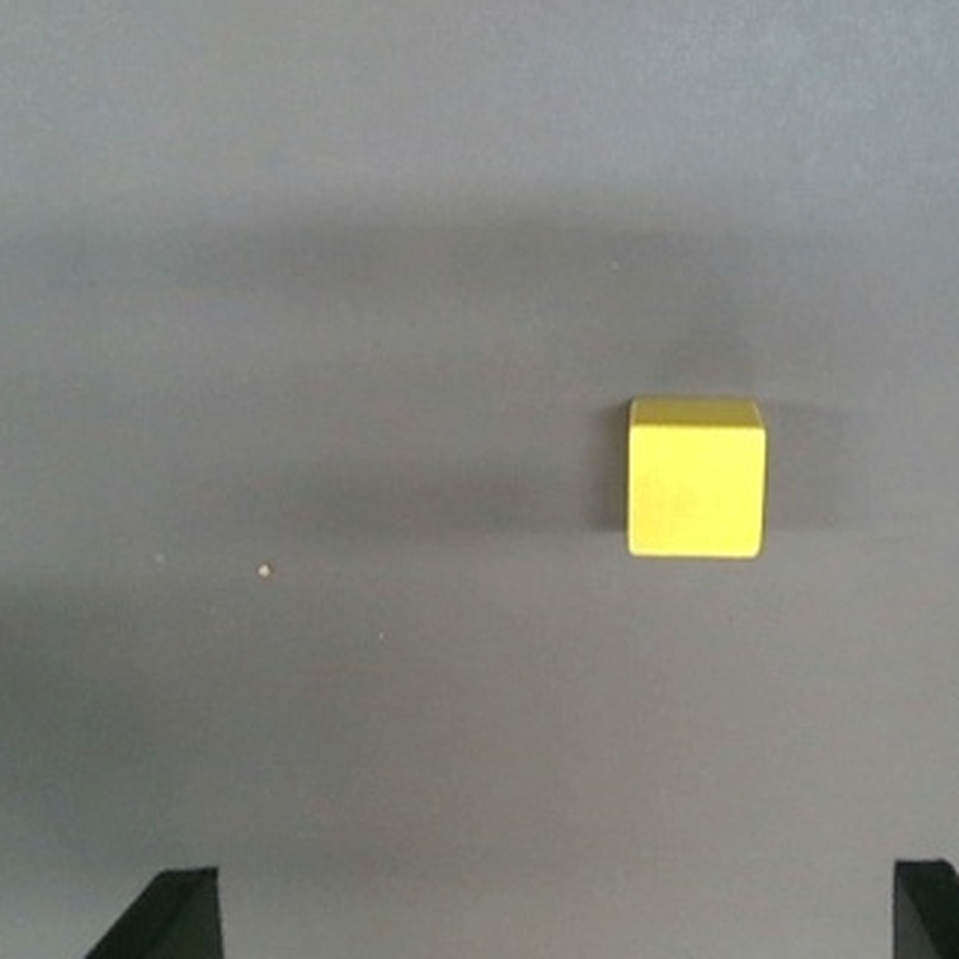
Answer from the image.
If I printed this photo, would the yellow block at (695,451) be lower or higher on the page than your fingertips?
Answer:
higher
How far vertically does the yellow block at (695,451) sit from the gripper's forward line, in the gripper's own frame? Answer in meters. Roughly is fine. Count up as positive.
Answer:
0.04
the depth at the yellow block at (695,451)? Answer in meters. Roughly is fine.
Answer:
0.41
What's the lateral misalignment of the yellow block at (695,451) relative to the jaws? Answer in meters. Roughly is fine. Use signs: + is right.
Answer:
0.04
